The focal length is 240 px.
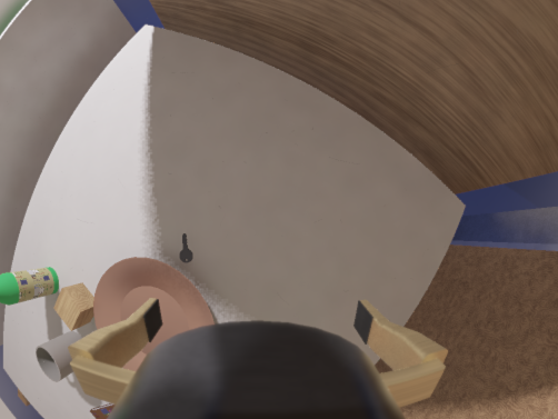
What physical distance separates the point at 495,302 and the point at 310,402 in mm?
522

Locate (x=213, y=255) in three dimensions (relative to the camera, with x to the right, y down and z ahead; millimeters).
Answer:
(-93, 65, 328)

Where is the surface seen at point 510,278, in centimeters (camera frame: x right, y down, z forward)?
(45.4, 11.8, 29.5)

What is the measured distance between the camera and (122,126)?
13.51 inches

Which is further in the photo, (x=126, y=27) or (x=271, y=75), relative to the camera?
(x=126, y=27)

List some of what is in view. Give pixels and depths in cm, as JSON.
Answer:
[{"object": "block", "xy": [75, 306], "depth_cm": 25.7}, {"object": "mug", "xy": [58, 355], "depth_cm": 22.3}, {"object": "plate", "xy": [141, 286], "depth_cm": 31.5}, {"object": "bottle", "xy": [20, 286], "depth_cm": 21.1}, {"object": "key", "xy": [186, 251], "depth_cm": 32.4}]

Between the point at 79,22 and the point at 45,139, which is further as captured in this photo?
the point at 45,139

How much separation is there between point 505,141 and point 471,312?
1.099 feet

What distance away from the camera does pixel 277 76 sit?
358 mm

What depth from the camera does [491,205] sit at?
1334 millimetres

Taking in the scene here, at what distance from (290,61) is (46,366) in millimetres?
743

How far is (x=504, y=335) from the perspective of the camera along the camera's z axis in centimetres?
24.0

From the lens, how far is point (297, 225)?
336 mm

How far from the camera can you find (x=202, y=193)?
0.336 m

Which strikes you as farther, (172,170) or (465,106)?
(172,170)

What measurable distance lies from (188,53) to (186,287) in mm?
409

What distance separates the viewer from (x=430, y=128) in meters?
0.324

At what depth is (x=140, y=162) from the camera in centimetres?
33.8
